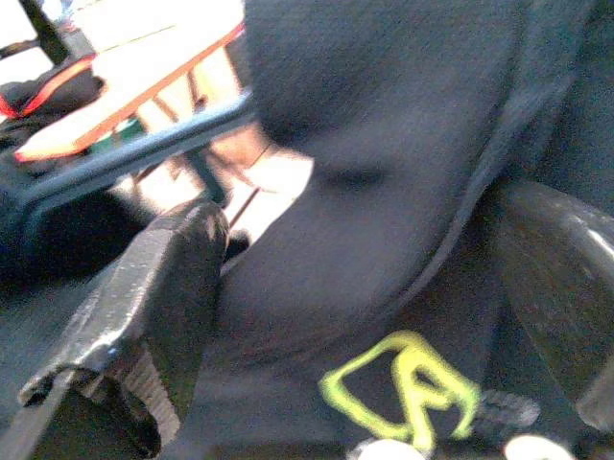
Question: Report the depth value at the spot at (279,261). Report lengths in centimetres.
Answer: The depth is 9.0 cm.

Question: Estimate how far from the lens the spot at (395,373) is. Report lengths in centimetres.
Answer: 11.6 cm from the camera.

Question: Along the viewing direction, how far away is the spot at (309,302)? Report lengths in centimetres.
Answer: That's 8.8 cm.

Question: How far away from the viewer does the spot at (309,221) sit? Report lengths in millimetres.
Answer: Somewhere near 89 mm.

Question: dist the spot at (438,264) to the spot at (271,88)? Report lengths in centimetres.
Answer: 5.3 cm or so.

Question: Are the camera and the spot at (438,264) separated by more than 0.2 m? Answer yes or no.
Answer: No

